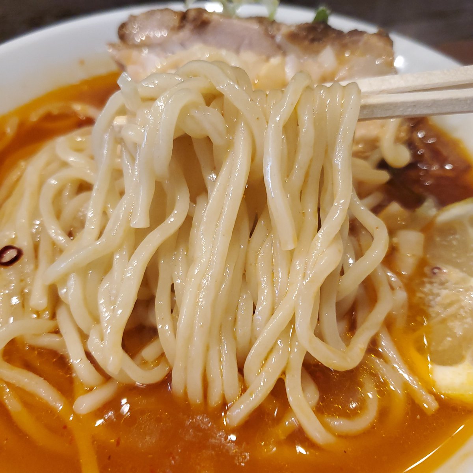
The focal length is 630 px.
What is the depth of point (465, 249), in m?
0.198
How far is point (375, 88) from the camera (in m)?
0.178
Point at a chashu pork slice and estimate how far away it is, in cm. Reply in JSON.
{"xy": [249, 46], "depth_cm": 22.2}
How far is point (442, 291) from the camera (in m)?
0.194
